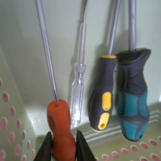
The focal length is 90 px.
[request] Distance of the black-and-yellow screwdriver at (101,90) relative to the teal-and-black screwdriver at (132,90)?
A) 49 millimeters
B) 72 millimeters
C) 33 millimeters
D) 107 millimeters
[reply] C) 33 millimeters
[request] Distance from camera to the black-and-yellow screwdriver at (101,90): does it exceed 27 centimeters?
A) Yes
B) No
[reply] B) No
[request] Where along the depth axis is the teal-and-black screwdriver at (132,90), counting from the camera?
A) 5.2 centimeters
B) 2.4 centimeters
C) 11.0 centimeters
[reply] C) 11.0 centimeters
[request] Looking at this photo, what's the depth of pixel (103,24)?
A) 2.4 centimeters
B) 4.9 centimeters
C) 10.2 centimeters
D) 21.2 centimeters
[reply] C) 10.2 centimeters
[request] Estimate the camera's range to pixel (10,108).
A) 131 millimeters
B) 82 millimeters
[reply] B) 82 millimeters
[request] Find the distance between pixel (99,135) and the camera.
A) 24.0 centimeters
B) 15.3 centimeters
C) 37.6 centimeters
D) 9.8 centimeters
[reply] B) 15.3 centimeters
